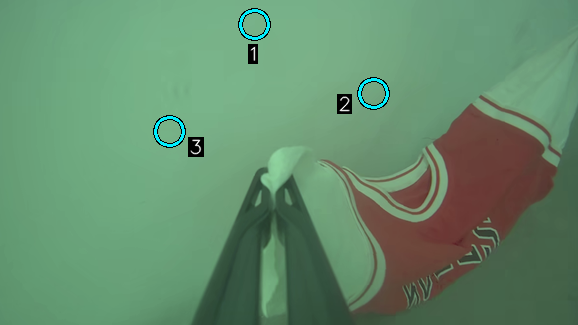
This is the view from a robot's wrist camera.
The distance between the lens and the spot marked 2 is 14.3 inches.
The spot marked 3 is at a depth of 11.4 inches.
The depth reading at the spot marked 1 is 10.3 inches.
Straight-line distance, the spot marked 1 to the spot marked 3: 6.4 inches.
